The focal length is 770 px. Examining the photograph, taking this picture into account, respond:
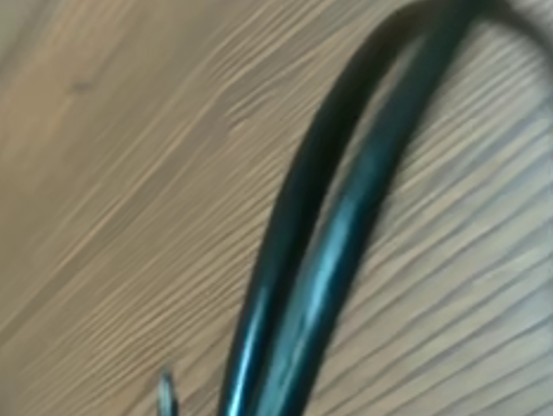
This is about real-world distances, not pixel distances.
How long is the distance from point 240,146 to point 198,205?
43 millimetres

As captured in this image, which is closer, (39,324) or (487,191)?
(487,191)

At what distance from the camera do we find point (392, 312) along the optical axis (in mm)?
337

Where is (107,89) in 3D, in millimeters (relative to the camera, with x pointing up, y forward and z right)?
(72, 465, -102)

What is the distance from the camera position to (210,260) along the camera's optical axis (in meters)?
0.407

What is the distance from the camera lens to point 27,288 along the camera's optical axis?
0.519 meters

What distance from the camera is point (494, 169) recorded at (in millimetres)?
309

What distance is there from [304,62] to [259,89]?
0.096 ft

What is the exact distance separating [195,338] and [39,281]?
0.151 metres

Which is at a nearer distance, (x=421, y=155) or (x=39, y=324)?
(x=421, y=155)

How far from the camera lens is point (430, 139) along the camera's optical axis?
327 millimetres

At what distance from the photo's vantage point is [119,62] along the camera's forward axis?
0.458 meters

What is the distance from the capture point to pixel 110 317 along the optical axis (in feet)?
1.512

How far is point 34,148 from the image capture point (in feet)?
1.689

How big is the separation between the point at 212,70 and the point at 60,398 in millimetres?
238

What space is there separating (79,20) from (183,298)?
0.638 feet

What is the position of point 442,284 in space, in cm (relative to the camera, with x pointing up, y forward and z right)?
(-3.2, 32.2, 6.8)

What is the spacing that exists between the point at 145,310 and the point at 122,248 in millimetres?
41

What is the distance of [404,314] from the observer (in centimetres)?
33.3

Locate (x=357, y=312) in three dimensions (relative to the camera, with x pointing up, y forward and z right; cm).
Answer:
(-4.7, 34.9, 3.6)
